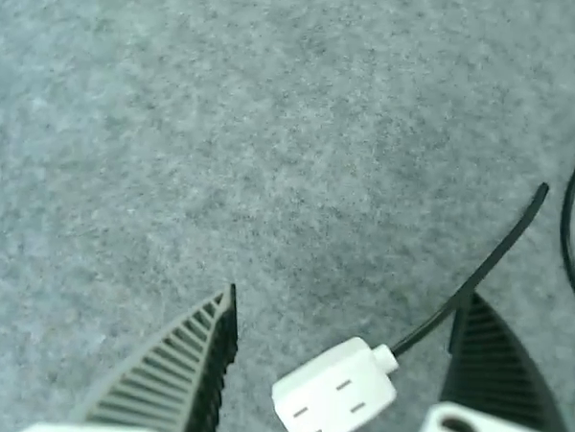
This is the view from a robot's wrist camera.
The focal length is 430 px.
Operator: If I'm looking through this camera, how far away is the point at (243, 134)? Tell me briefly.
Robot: I'd say 21.6 centimeters.
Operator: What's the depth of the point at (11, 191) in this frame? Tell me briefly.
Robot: I'd say 19.6 centimeters.
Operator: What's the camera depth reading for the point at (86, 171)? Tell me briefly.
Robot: Estimated at 20.2 centimeters.
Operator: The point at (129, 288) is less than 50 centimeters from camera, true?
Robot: Yes.
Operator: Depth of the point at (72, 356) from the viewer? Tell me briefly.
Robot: That's 19.3 centimeters.
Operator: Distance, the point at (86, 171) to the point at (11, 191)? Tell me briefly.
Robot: About 3.3 centimeters.
